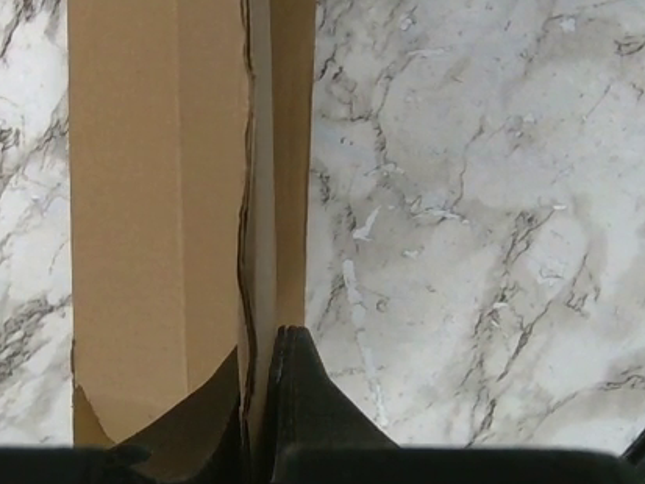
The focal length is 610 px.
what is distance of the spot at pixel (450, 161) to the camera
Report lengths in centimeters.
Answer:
29.6 centimeters
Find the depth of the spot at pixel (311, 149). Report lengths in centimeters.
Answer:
30.0 centimeters
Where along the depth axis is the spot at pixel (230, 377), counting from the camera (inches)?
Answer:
4.2 inches
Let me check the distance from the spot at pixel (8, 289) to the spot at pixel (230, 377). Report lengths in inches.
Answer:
10.4 inches
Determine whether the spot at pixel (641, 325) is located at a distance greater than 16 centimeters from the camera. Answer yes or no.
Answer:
yes
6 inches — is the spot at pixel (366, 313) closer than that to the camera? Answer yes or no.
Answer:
no
